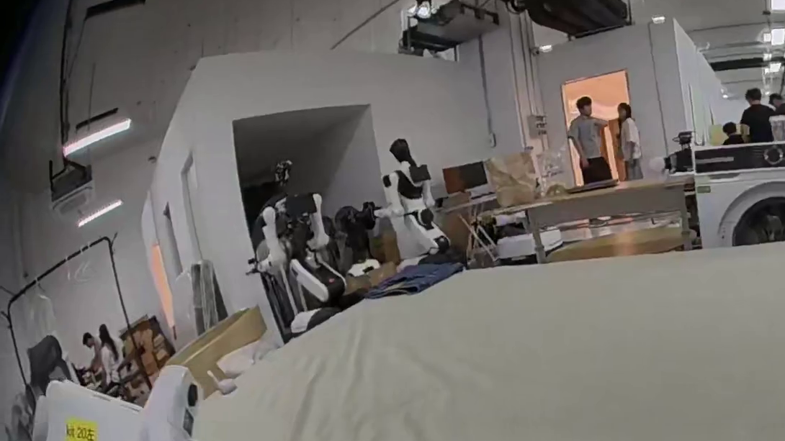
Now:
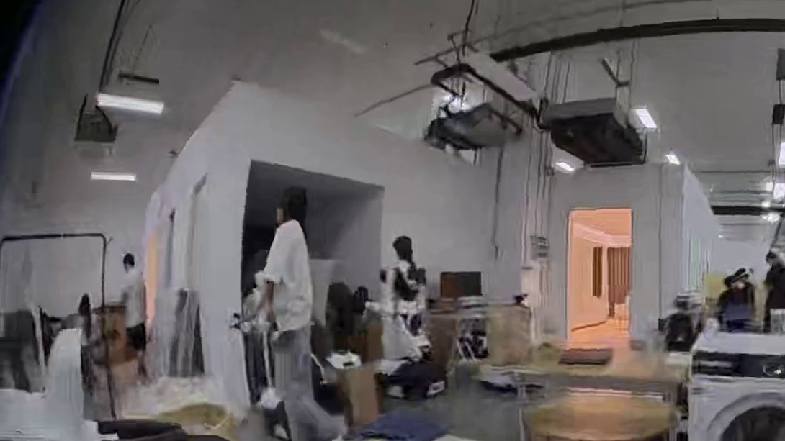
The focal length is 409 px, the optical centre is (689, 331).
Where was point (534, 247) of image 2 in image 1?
[532, 127]
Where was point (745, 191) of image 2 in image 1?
[742, 44]
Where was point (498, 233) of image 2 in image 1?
[493, 121]
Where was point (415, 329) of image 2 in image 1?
[428, 224]
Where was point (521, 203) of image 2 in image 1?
[511, 88]
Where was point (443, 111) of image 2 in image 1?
[414, 20]
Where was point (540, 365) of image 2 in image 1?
[547, 200]
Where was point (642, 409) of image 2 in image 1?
[655, 235]
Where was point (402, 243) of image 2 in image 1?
[399, 146]
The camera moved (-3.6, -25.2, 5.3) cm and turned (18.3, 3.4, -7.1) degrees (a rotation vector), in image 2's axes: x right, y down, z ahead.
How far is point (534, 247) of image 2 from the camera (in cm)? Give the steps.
Same point in image 1: (532, 127)
Lens distortion: too large to triangulate
Estimated depth ≈ 621.1 cm
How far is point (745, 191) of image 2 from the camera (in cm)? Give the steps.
Same point in image 1: (742, 44)
Lens distortion: too large to triangulate
Estimated depth ≈ 817.3 cm
